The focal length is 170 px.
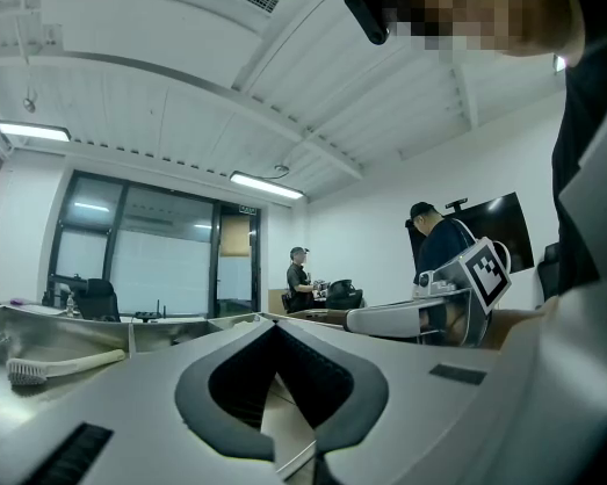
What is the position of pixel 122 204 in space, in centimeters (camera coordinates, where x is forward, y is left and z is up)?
(178.0, 269.3, 54.9)

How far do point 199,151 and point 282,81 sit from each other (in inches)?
58.61

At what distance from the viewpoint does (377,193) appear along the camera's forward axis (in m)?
2.714

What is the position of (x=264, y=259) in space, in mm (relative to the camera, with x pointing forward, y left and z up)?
(3328, 761, -333)

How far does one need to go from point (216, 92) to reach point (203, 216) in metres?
2.087

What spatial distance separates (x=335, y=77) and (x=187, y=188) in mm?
2628

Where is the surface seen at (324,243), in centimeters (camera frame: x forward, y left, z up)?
(340.0, -40.6, -1.2)

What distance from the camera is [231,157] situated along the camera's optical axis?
89.88 inches

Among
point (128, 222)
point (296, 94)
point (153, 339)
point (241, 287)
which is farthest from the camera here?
point (241, 287)

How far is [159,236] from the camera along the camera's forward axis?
217.9cm

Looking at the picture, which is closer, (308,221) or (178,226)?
(178,226)

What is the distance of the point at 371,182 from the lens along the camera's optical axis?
9.139ft

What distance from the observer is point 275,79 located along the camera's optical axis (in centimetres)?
129.3

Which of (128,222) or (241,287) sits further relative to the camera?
(241,287)

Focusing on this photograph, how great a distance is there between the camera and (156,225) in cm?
215.0

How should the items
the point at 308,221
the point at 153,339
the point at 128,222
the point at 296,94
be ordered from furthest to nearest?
the point at 308,221 → the point at 128,222 → the point at 296,94 → the point at 153,339

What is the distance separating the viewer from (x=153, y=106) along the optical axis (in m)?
1.135

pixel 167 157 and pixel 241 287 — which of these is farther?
pixel 241 287

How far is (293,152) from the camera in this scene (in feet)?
7.739

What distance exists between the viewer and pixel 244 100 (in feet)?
4.523

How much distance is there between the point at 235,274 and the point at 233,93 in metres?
2.759

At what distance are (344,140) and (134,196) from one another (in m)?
3.285

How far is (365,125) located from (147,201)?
3349mm
